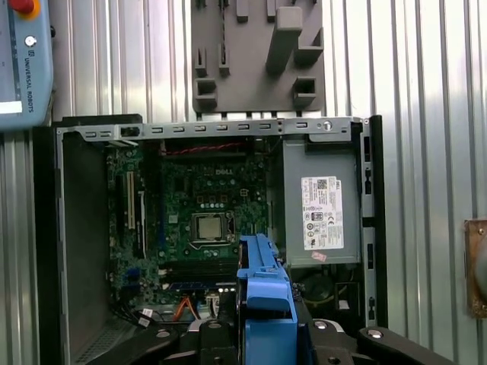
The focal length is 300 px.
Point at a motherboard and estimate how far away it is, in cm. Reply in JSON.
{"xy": [181, 209], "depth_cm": 45.9}
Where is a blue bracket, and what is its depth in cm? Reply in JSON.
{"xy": [271, 338], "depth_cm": 11.7}
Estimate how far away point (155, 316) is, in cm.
41.6
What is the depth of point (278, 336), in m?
0.117
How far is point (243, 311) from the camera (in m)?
0.124
